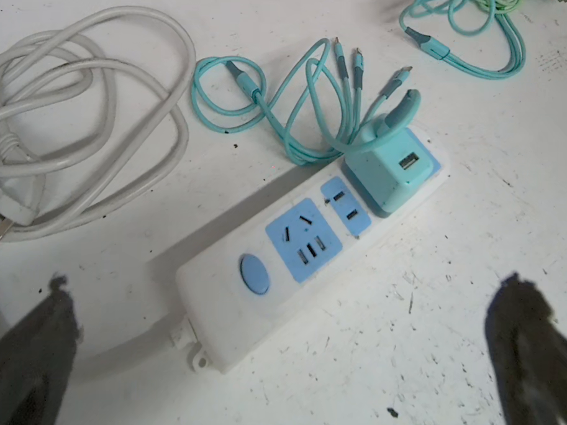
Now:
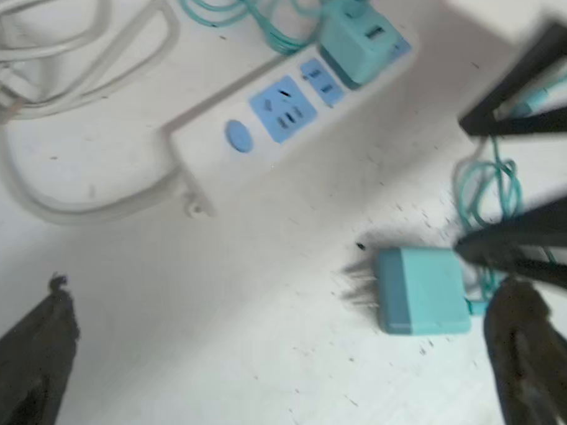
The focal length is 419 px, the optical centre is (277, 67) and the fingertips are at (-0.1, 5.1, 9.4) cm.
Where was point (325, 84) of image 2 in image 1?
[350, 208]
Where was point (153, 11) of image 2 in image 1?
[162, 115]
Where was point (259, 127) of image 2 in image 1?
[277, 262]
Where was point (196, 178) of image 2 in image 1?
[204, 324]
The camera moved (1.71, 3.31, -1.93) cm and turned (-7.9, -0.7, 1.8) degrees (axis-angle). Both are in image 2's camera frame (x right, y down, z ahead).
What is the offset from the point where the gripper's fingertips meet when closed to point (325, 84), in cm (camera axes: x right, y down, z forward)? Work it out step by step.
Match in image 1: (350, 208)
Lens distortion: small, but non-square pixels can throw off triangulation
Estimated depth ≈ 28.2 cm
Right of the camera = (x − centre x) × depth / focal length = (325 − 277) × 28.2 / 419 = 3.2 cm
Down from the camera = (y − centre y) × depth / focal length = (84 − 67) × 28.2 / 419 = 1.1 cm
Offset = (right, down, depth) − fingertips = (3.2, 1.1, 28.2) − (-0.1, 5.1, 9.4) = (3.3, -4.0, 18.8) cm
Would the fingertips close on that exact spot? no
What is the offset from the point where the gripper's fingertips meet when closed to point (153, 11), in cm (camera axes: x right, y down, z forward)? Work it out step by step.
Match in image 1: (162, 115)
Lens distortion: small, but non-square pixels can throw off triangulation
Estimated depth ≈ 32.3 cm
Right of the camera ≈ -9.6 cm
Down from the camera ≈ -4.1 cm
Offset = (right, down, depth) − fingertips = (-9.6, -4.1, 32.3) − (-0.1, 5.1, 9.4) = (-9.5, -9.2, 22.9) cm
Would the fingertips close on that exact spot? no
